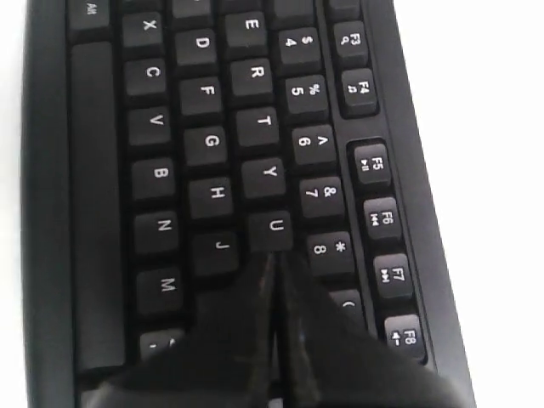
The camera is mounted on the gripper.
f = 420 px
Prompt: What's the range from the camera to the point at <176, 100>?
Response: 15.2 cm

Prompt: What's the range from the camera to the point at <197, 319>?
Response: 13.5 cm

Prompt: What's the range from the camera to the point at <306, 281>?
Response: 9.6 cm

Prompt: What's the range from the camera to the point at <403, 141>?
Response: 14.9 cm

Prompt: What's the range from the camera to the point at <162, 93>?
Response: 15.1 cm

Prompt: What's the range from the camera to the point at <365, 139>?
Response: 15.0 cm

